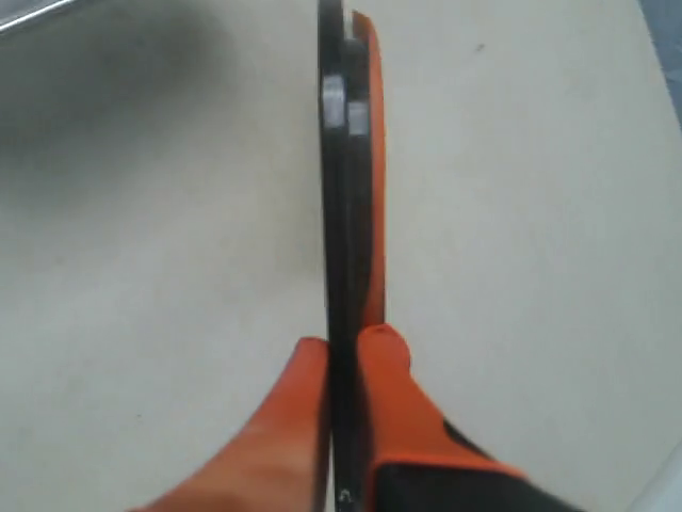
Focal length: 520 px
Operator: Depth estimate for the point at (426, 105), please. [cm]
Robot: Approximately 35.7 centimeters.
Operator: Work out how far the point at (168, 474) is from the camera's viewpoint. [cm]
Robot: Approximately 29.3 centimeters.
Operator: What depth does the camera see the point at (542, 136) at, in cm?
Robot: Approximately 41.0 centimeters.
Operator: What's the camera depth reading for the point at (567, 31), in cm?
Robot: Approximately 41.6 centimeters.
